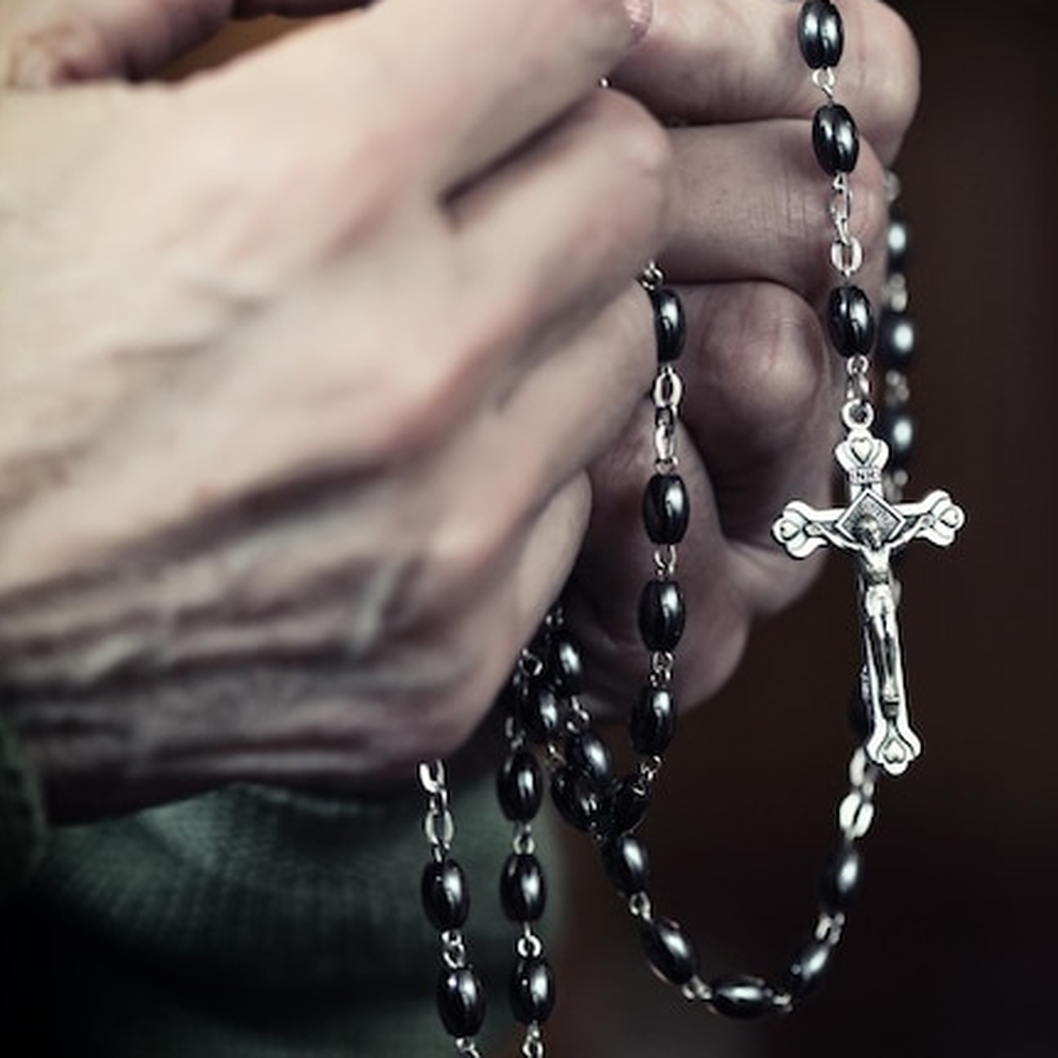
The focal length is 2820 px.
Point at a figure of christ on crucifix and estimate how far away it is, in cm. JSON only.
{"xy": [875, 578], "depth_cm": 30.7}
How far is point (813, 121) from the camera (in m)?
0.311
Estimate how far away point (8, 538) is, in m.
0.243
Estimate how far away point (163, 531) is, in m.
0.243
